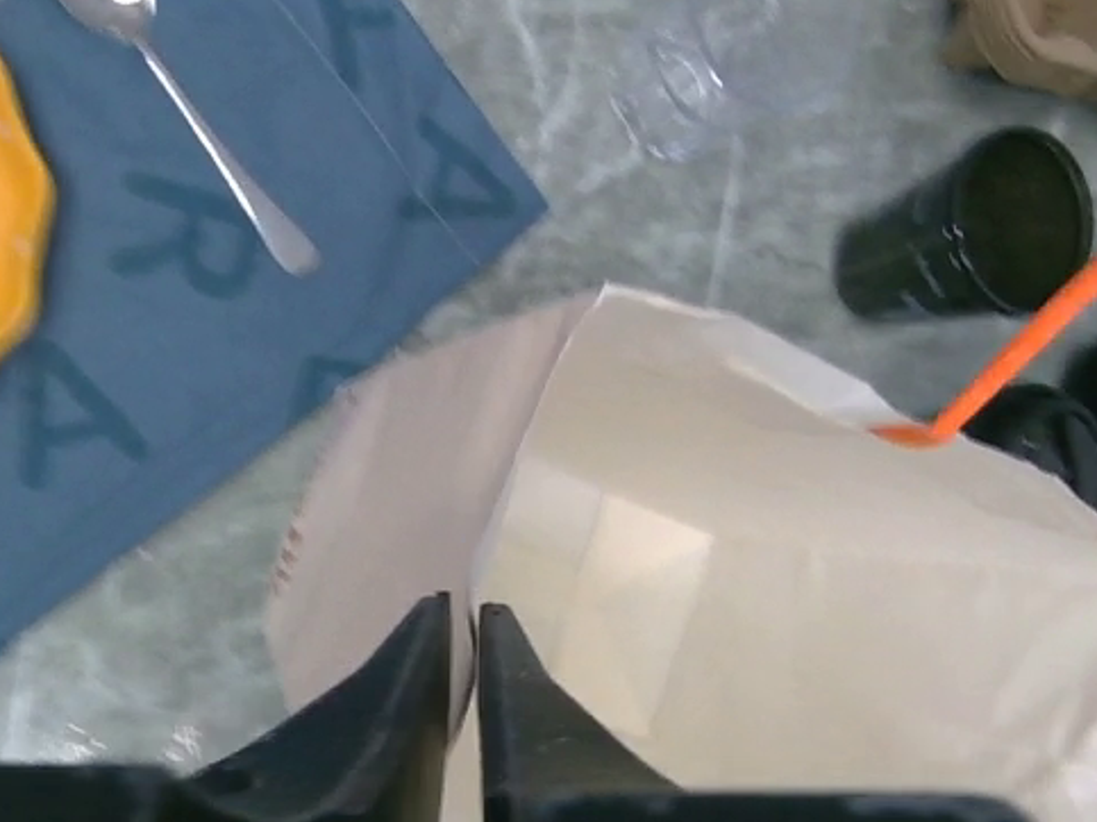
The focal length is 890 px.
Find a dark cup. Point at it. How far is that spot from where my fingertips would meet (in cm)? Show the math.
Where the fingertips would meet: at (463, 618), depth ~ 14.9 cm
Dark cup: at (989, 235), depth ~ 43.2 cm
Forward = object depth - fingertip depth = 43.2 - 14.9 = 28.3 cm
Right of the fingertips ~ 24.6 cm
Down from the fingertips ~ -15.4 cm
Straight-line distance = sqrt(forward**2 + right**2 + down**2) = sqrt(28.3**2 + 24.6**2 + (-15.4)**2) = 40.5 cm
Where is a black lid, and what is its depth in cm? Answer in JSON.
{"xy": [1034, 425], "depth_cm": 40.2}
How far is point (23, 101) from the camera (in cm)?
35.2
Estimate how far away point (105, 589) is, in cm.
37.0
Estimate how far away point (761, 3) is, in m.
0.47
